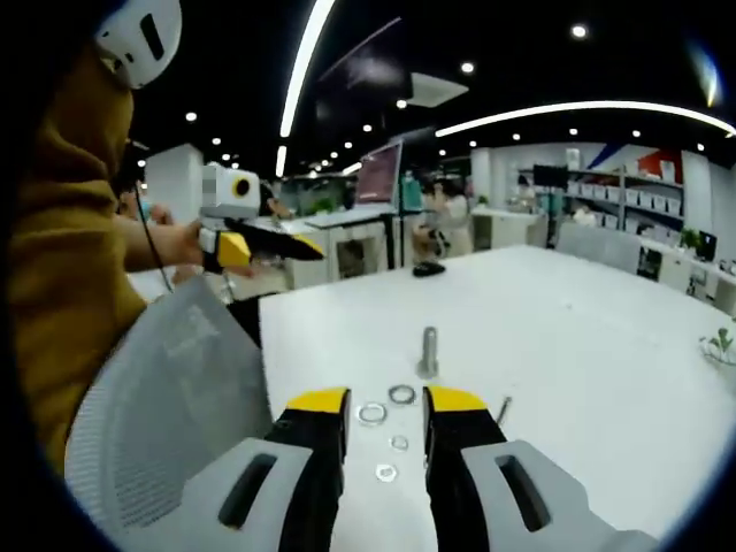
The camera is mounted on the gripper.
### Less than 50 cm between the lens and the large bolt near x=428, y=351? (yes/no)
yes

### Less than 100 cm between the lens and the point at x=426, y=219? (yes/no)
no

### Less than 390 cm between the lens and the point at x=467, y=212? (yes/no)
yes

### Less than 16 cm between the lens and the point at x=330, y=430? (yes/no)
yes

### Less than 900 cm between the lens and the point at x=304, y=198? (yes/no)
yes

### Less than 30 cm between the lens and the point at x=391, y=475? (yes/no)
yes

